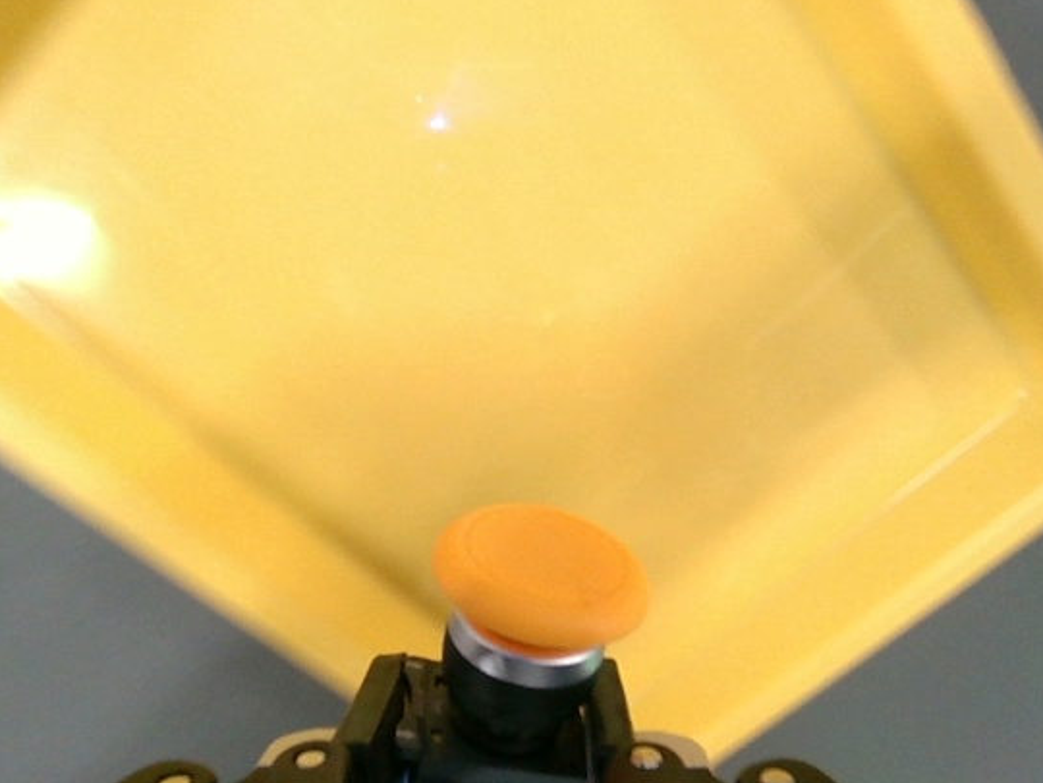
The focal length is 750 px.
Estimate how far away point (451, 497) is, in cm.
25.6
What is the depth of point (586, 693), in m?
0.14
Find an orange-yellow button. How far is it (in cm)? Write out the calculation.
Location: (534, 573)
Endpoints: (439, 578), (646, 578)
Apparent size = 646 - 439 = 207 px
Actual size ≈ 3.8 cm
Depth = focal length × actual size / apparent size = 750 × 3.8 / 207 = 13.8 cm
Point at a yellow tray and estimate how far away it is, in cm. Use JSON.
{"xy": [298, 273], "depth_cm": 22.1}
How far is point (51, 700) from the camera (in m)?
0.28
